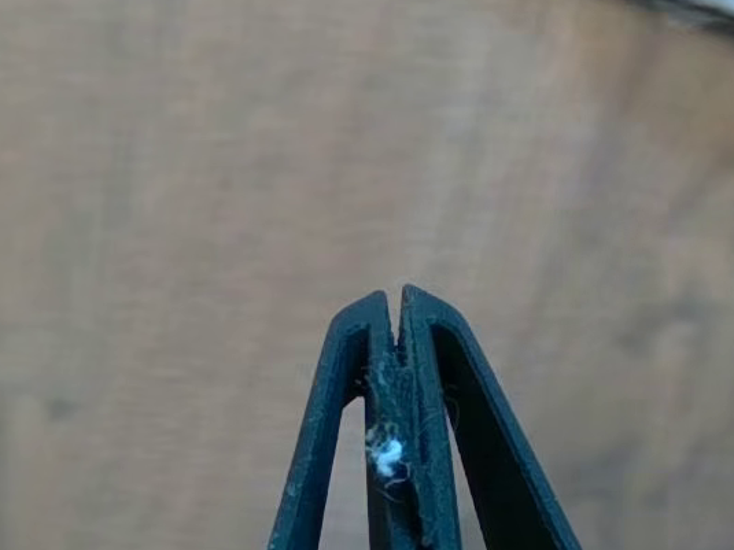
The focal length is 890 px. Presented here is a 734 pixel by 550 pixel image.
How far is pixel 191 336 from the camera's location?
45.6 cm

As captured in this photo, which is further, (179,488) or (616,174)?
(179,488)

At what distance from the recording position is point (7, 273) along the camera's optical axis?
0.444 metres

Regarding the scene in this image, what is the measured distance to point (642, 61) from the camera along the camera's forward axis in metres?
0.418

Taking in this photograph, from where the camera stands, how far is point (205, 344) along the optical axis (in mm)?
457

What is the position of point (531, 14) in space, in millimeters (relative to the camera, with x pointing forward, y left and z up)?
(411, -72, 114)

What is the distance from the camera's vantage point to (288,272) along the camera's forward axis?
44.6 centimetres

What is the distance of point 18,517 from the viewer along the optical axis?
48.9cm

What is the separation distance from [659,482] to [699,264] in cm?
12.5

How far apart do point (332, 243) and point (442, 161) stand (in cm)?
6.6

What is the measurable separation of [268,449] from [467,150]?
0.621 feet

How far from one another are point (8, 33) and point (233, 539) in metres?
0.290

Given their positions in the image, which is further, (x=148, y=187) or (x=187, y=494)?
(x=187, y=494)

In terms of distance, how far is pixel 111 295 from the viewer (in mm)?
448

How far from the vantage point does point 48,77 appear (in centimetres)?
41.5

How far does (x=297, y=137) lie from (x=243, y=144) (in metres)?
0.026

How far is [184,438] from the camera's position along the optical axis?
18.67 inches

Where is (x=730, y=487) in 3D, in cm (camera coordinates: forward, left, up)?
(48.9, -19.9, -11.8)

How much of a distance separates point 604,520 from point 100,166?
330 mm

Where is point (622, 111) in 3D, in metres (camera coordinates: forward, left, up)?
(0.425, -0.116, 0.074)
